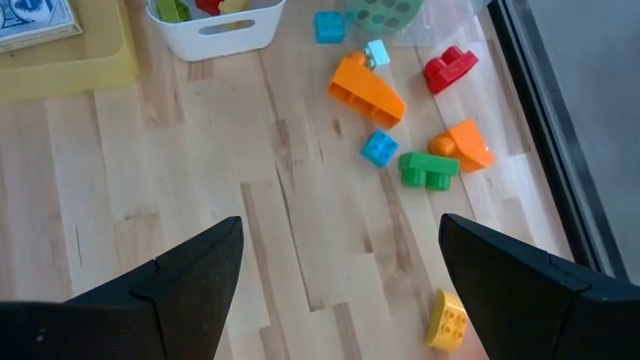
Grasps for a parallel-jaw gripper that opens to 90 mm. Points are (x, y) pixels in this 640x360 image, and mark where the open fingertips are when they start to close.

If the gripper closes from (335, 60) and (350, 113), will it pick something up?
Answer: Yes

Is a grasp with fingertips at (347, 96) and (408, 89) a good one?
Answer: No

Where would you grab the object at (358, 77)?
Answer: [[364, 118], [391, 67]]

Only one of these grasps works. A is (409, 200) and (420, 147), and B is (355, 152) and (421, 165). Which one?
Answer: A

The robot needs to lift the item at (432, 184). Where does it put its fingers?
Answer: [[391, 167], [453, 184]]

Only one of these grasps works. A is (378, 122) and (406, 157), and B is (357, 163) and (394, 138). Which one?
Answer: B

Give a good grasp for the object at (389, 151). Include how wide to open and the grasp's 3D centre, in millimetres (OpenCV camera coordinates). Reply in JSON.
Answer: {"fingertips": [[358, 138], [387, 173]], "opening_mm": 55, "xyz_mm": [66, -26, 394]}

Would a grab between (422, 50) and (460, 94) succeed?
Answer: Yes

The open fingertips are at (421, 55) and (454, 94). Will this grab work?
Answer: Yes

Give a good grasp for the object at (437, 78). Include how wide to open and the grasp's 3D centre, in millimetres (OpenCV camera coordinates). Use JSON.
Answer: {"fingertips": [[430, 53], [458, 89]], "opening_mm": 62, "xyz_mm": [169, -143, 436]}

